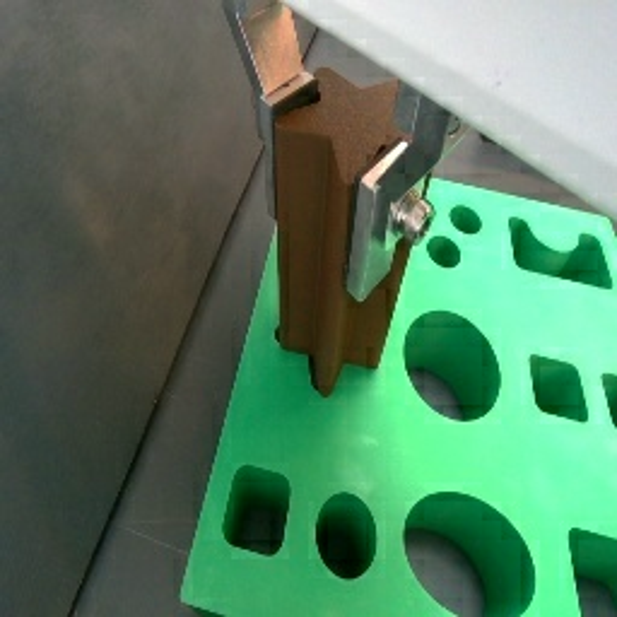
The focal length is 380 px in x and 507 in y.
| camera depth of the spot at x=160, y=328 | 247 millimeters |
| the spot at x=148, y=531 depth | 207 millimeters |
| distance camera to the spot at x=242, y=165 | 332 millimeters |
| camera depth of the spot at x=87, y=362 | 209 millimeters |
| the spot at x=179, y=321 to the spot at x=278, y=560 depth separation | 100 millimeters |
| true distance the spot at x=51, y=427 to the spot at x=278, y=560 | 126 millimeters |
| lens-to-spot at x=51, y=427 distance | 190 millimeters |
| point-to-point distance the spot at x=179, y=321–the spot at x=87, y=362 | 63 millimeters |
